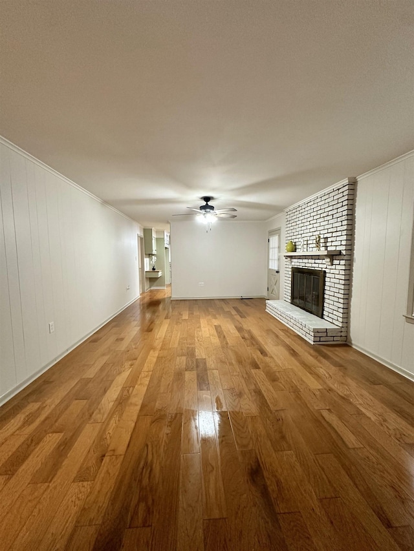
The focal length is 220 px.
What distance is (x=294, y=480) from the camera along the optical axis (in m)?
1.30

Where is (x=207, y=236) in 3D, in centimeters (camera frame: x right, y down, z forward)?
(3, -122, 683)

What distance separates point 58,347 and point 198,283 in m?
4.49

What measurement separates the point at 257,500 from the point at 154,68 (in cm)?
247

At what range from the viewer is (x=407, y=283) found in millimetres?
2432

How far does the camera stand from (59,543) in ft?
3.33

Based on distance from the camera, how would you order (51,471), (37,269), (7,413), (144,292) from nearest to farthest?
(51,471) < (7,413) < (37,269) < (144,292)

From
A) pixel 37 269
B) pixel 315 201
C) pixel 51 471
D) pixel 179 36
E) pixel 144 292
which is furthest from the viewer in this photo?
pixel 144 292

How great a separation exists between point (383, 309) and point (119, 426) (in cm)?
312

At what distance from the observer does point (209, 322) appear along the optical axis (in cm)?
456

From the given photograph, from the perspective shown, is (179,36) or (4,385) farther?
(4,385)

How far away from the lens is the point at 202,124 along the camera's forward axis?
5.97 ft

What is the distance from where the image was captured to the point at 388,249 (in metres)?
2.66

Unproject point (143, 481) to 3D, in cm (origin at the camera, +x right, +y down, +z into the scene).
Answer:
(-37, 121, 130)

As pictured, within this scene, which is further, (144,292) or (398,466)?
(144,292)

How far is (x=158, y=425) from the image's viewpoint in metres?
1.74

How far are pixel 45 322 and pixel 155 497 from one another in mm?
2203

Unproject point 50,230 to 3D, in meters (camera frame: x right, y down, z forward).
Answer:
(-1.91, -0.55, 2.71)

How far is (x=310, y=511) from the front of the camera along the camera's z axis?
3.75 ft

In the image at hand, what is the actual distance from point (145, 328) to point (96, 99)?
3455 millimetres

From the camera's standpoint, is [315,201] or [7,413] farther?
[315,201]

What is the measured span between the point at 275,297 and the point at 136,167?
16.6ft

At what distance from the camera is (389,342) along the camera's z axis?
8.70 ft
